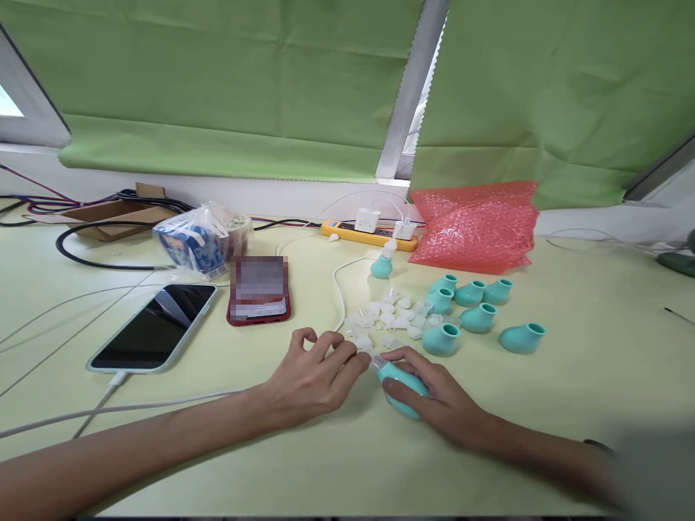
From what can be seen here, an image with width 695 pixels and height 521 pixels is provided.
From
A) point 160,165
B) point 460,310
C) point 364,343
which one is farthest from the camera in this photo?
point 160,165

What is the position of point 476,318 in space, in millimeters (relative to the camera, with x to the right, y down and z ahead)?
(170, 102, 311)

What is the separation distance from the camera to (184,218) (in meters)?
0.31

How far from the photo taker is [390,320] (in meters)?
0.32

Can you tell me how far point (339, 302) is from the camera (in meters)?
0.34

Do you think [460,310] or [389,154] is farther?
[389,154]

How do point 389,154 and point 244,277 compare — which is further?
point 389,154

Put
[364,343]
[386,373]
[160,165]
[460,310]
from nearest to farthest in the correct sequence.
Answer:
[386,373] → [364,343] → [460,310] → [160,165]

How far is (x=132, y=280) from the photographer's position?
1.114ft

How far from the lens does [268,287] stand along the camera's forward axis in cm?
36.4

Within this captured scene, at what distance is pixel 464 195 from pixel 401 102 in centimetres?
28.4

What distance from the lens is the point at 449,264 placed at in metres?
0.46

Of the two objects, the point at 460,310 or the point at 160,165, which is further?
the point at 160,165

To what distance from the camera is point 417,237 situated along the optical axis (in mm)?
511

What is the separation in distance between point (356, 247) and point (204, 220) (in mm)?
293

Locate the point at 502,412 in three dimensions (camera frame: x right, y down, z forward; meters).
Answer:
(0.152, 0.199, 0.231)

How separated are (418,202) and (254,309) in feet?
1.48

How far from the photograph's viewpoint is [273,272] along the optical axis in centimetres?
37.6

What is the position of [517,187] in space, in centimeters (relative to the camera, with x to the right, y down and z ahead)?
(34.2, -19.5, 47.9)

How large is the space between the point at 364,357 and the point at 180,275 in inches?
12.68

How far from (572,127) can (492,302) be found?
0.57 m

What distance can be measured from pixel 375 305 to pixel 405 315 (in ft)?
0.15

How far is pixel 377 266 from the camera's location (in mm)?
400
